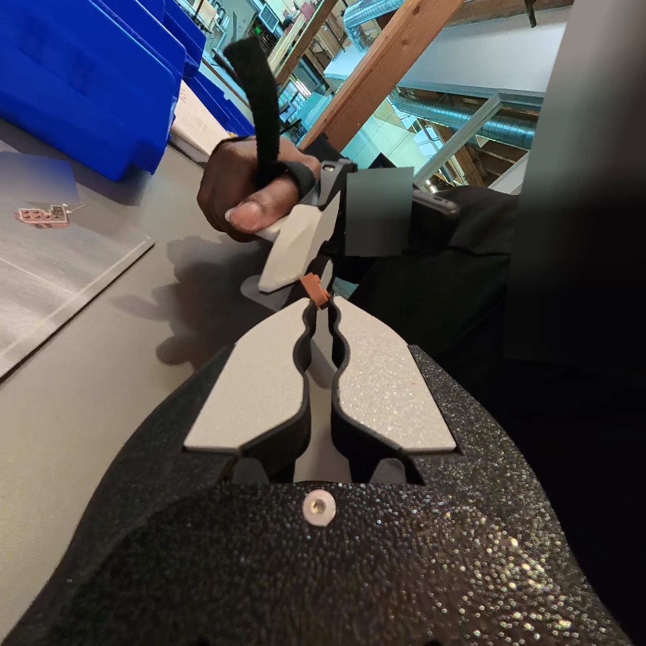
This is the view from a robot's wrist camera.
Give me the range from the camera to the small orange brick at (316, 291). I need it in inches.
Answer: 5.2 in
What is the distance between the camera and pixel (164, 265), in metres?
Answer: 0.216 m
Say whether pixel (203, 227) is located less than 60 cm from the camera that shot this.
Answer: yes
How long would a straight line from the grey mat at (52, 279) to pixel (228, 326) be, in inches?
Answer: 4.2 in
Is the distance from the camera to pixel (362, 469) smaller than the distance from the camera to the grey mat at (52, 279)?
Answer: no
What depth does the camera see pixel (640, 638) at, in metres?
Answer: 0.140 m
